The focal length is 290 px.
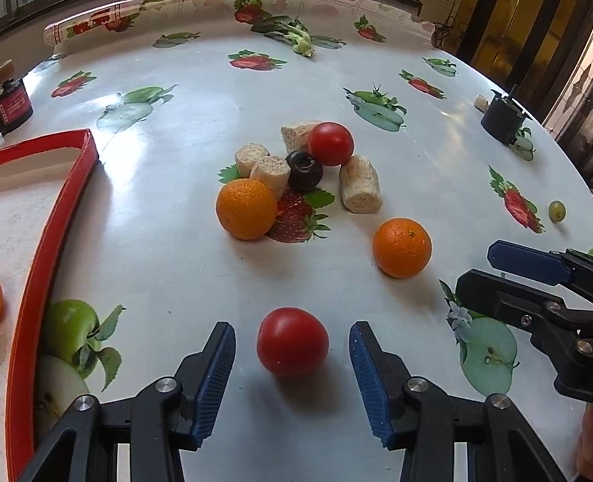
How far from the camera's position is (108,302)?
0.134m

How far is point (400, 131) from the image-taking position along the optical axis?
0.919ft

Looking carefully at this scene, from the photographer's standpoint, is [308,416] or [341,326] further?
[341,326]

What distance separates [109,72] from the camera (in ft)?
0.979

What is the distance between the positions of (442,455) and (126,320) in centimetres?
15.0

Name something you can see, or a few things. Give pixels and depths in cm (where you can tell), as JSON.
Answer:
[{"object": "dark red jar", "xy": [9, 102]}, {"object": "red-rimmed tray", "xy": [24, 284]}, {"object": "dark fruit", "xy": [303, 170], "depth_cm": 18.5}, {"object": "red tomato", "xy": [292, 342], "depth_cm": 11.5}, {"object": "leafy vegetable", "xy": [294, 33], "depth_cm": 38.6}]

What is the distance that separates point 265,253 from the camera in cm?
16.9

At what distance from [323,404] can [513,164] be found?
38.3 centimetres

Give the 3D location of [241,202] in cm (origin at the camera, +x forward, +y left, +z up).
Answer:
(15.2, 2.9, 2.0)

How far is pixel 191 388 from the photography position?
73 millimetres

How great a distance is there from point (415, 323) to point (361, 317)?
0.115ft

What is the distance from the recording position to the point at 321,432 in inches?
4.57

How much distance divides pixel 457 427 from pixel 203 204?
0.179m

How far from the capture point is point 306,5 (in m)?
0.469

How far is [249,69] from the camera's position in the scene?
1.037 feet

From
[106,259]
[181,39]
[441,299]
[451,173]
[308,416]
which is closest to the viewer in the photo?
[308,416]

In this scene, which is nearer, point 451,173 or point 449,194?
point 449,194

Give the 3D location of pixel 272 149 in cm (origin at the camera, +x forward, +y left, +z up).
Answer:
(22.4, 1.9, 7.3)
